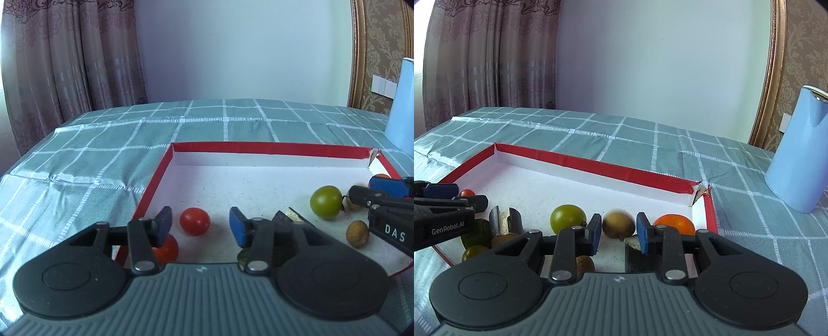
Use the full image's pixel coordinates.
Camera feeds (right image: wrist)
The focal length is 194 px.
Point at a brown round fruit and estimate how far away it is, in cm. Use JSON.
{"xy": [618, 223], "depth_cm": 13.2}
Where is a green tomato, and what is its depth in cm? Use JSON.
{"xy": [568, 218], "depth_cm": 16.6}
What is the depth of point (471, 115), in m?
0.496
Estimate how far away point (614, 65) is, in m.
0.965
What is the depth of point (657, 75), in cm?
89.5
